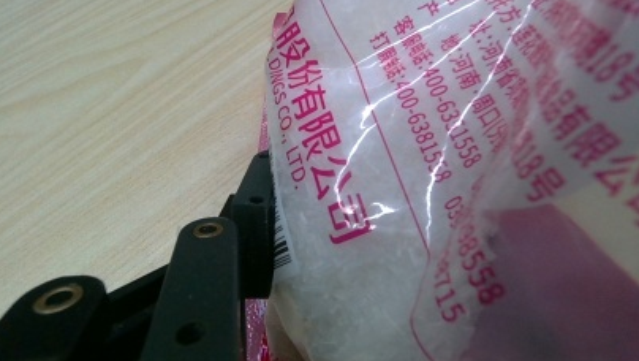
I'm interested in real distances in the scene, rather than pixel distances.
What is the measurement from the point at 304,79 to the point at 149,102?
105 mm

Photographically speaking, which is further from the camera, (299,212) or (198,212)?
(198,212)

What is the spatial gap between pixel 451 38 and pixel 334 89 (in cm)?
2.5

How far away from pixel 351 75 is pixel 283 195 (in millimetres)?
26

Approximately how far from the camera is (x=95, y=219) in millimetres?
120

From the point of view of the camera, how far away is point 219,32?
0.537 feet

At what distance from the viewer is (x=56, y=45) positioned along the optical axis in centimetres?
16.9

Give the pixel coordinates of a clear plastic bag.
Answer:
(464, 170)

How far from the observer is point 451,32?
66 mm

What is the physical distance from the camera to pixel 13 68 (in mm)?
163

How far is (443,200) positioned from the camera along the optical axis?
5.6cm

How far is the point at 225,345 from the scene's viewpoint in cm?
3.8

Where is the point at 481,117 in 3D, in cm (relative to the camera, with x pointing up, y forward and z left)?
(1.1, 5.9, -2.8)

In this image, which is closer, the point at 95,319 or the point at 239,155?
the point at 95,319

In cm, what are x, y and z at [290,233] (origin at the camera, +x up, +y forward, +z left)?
(-0.9, 6.1, 0.5)

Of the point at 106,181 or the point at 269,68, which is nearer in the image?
the point at 269,68

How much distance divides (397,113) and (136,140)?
0.114 metres

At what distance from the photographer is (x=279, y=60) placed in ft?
0.236
